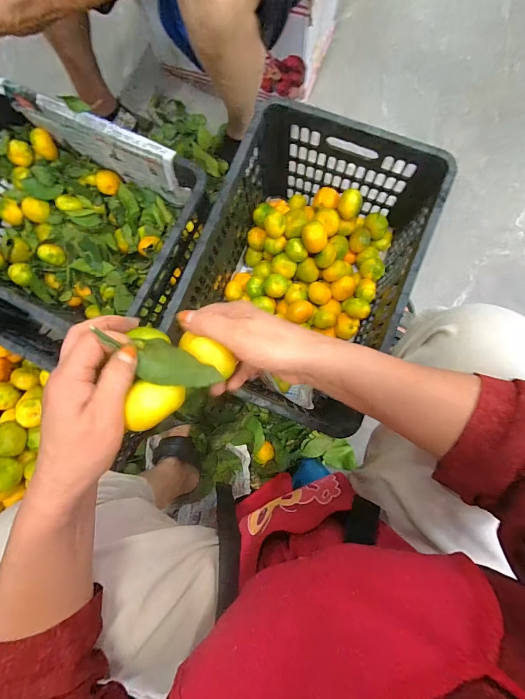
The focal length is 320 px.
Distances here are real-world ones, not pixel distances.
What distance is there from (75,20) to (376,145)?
0.621m

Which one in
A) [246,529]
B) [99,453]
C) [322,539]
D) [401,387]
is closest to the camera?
[99,453]

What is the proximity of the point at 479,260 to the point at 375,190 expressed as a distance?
0.326 m

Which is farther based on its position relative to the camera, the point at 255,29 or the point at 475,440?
the point at 255,29

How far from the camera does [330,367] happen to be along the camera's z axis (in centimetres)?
24.8

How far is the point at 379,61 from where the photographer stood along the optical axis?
32.95 inches

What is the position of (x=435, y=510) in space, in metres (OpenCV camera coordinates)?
(0.183, 0.170, 0.340)

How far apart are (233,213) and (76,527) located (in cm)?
53.5

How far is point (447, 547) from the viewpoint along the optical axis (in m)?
0.336

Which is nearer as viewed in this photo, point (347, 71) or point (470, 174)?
point (470, 174)

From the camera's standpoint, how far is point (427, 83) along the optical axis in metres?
0.813

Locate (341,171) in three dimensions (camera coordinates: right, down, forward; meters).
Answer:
(0.155, -0.350, 0.635)

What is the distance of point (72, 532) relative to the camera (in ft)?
0.797

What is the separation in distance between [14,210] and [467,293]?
1.034 meters

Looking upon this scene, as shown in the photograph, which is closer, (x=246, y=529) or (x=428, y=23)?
(x=246, y=529)

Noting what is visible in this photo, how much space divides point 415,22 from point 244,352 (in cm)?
109.6

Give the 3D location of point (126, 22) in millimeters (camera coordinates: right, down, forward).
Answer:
(-357, -857, 845)

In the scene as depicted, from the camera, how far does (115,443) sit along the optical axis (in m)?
0.240

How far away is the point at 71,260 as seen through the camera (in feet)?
2.225

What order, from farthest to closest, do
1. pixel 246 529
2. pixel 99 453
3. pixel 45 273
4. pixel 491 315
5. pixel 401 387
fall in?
pixel 45 273 > pixel 246 529 > pixel 491 315 > pixel 401 387 > pixel 99 453

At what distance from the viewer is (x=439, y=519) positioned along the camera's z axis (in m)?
0.338

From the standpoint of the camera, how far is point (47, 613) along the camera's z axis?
9.08 inches

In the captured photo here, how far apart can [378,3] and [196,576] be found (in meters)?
1.310
